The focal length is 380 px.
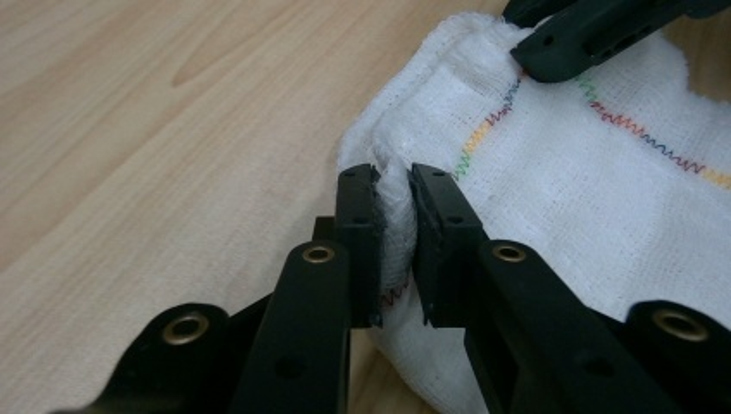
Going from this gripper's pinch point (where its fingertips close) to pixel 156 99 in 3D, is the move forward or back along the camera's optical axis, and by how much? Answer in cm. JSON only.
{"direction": "forward", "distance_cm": 2.1}

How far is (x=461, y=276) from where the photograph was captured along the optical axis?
7.9 cm

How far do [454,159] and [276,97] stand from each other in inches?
2.59

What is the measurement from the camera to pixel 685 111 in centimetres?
12.3

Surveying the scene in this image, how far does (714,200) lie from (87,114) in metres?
0.199

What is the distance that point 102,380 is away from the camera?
3.75 inches

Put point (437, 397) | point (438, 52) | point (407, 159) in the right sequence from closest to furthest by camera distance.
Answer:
point (437, 397)
point (407, 159)
point (438, 52)

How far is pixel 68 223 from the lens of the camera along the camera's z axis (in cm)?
11.0

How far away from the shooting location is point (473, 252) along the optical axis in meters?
0.077

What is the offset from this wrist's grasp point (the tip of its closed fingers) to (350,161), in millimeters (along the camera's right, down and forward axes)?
(-9, -9, 3)

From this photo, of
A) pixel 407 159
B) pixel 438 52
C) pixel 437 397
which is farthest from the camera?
pixel 438 52

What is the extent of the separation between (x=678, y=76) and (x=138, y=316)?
188 millimetres

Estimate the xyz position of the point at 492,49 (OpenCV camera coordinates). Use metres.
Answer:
(0.042, -0.053, 0.124)

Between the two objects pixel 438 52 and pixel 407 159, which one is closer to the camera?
pixel 407 159

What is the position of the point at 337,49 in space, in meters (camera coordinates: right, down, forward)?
(-0.011, -0.060, 0.141)

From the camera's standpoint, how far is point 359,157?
4.33 inches

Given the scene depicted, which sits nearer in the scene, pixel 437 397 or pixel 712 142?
pixel 437 397

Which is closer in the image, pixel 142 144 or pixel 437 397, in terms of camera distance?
pixel 437 397

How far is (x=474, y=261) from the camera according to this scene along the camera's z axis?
2.92 inches

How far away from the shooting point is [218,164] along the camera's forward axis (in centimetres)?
12.0

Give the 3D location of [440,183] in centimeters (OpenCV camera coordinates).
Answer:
(1.8, -0.6, 9.2)

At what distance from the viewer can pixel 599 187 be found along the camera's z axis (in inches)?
4.27

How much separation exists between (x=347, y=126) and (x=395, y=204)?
0.145 feet

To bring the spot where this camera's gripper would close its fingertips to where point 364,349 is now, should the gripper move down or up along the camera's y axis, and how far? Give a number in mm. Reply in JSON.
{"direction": "down", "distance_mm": 41}

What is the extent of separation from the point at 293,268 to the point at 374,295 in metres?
0.022

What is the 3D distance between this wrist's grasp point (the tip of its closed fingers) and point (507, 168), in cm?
3.7
